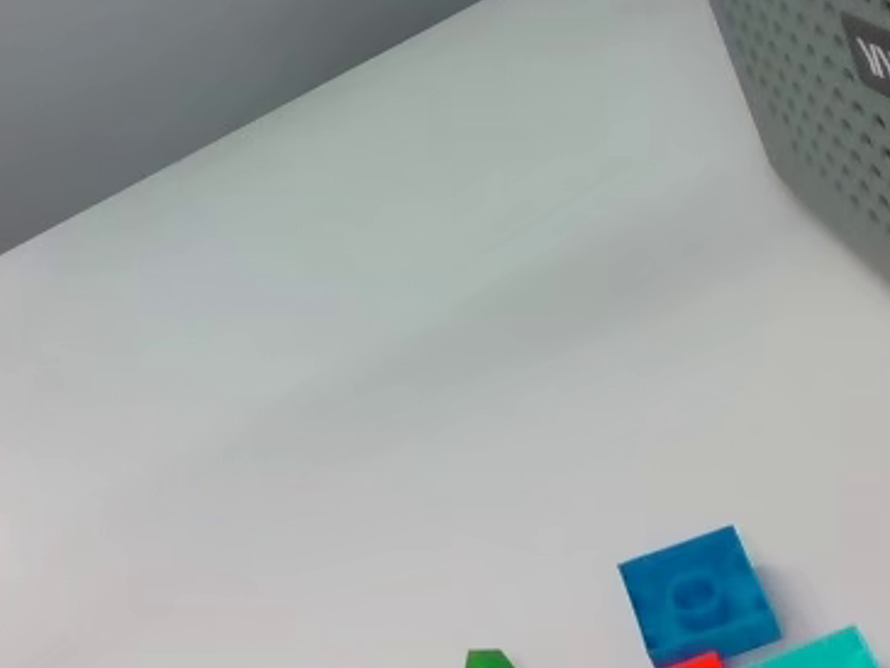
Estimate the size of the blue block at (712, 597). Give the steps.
True size ≈ 3.1 cm
Opposite edges: (639, 623), (757, 582)
Size in the image = √((757 − 639)² + (623 − 582)²) = 125 px
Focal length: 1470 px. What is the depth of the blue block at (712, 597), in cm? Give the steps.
Depth = focal length × true size ÷ size in the image = 1470 × 3.1 ÷ 125 = 36.5 cm
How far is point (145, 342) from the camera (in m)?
0.614
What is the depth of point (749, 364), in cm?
44.8
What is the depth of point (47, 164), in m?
0.875
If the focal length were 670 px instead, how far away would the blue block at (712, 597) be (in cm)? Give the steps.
Depth = focal length × true size ÷ size in the image = 670 × 3.1 ÷ 125 = 16.6 cm
